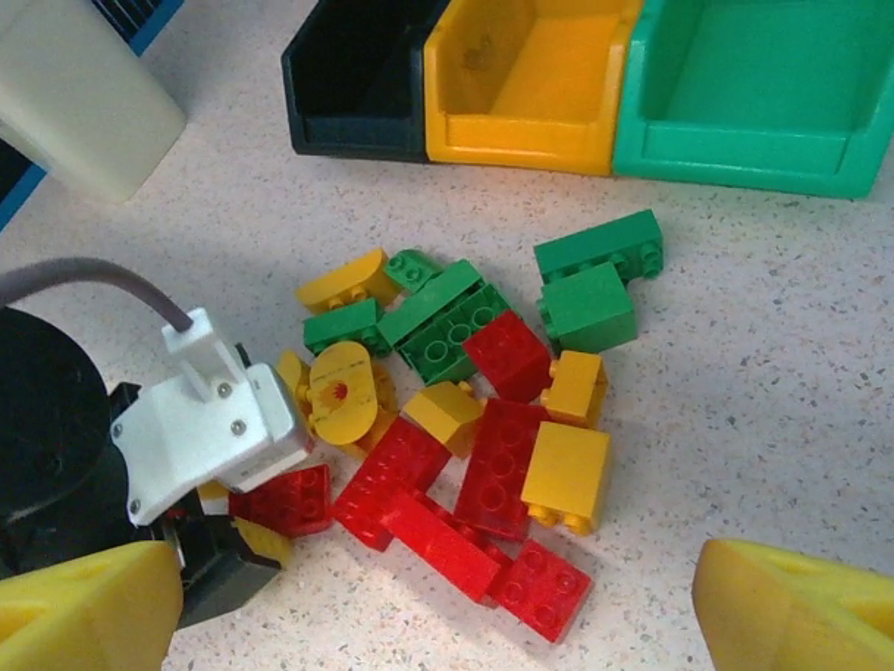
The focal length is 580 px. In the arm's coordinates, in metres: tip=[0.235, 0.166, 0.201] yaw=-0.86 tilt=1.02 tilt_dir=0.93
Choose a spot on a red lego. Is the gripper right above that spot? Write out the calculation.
Red lego: at (510, 356)
Spot straight below the gripper: (584, 645)
Offset right in the image ≈ -0.014 m
Offset up in the image ≈ 0.125 m
Image right, in the arm's axes = (cos(yaw), sin(yaw)) = (cos(-0.86), sin(-0.86)) = (0.652, -0.758)
Image up, in the arm's axes = (-sin(yaw), cos(yaw)) = (0.758, 0.652)
Move = offset right × image right + offset up × image up = -0.014 × (0.652, -0.758) + 0.125 × (0.758, 0.652) = (0.086, 0.092) m
Goal = tip + move = (0.235, 0.166) + (0.086, 0.092) = (0.321, 0.258) m
Length of the move = √(0.086² + 0.092²) = 0.126 m
Lined up (within 0.02 m)? 0.126 ≥ 0.02, so no
